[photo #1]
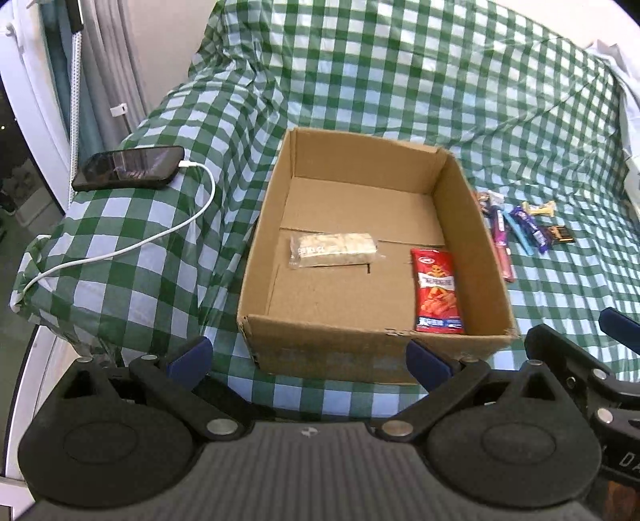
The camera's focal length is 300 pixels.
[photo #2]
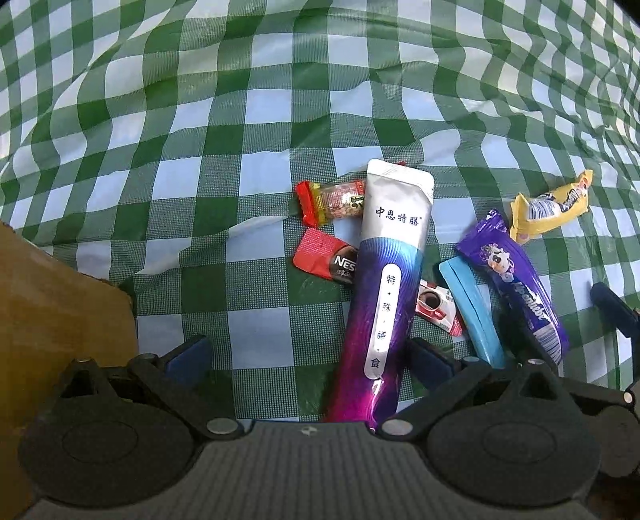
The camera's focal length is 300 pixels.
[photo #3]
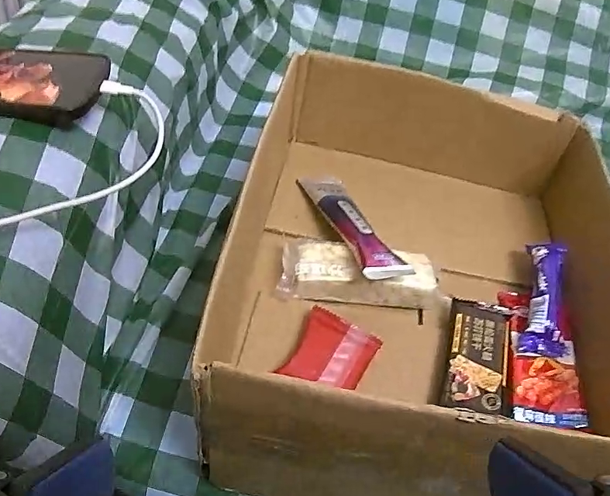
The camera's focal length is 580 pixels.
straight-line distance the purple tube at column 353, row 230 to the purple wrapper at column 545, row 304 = 15cm
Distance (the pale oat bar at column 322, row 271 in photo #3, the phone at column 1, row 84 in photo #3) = 26cm
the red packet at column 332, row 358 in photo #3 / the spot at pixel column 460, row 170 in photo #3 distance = 26cm
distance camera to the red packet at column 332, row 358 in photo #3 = 37cm
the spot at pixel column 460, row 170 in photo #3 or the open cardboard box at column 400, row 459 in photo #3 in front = the open cardboard box at column 400, row 459 in photo #3
